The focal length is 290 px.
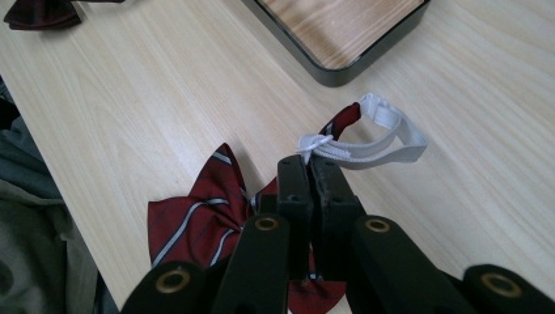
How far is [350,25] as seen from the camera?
21.0 centimetres

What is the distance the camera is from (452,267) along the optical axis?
183 millimetres

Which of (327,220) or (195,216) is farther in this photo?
(195,216)

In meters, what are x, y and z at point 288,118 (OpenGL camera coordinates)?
(0.009, 0.029, -0.219)

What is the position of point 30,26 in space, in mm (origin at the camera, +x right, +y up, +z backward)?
(-223, 118, -257)

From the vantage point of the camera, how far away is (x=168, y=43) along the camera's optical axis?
0.816 feet

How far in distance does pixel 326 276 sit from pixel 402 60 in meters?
0.18

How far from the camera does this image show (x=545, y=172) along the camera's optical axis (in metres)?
0.18

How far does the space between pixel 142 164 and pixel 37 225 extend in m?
0.20

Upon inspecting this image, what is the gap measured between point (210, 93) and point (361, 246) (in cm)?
19.9

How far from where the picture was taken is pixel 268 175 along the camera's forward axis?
0.705 ft

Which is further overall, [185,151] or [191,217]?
[185,151]

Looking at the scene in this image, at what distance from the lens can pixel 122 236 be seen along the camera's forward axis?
0.23 m

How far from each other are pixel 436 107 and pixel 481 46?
0.177ft

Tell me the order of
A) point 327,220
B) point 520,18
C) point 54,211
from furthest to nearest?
point 54,211 > point 520,18 > point 327,220

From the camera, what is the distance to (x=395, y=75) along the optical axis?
209 millimetres

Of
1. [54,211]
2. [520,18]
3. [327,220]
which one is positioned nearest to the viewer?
[327,220]

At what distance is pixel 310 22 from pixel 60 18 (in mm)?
231

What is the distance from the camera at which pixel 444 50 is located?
0.671 ft

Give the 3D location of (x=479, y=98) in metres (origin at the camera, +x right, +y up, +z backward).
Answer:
(0.140, 0.040, -0.195)

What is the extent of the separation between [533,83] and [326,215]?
20.7 cm

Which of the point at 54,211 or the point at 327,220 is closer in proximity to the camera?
the point at 327,220

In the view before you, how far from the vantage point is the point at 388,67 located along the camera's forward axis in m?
0.21
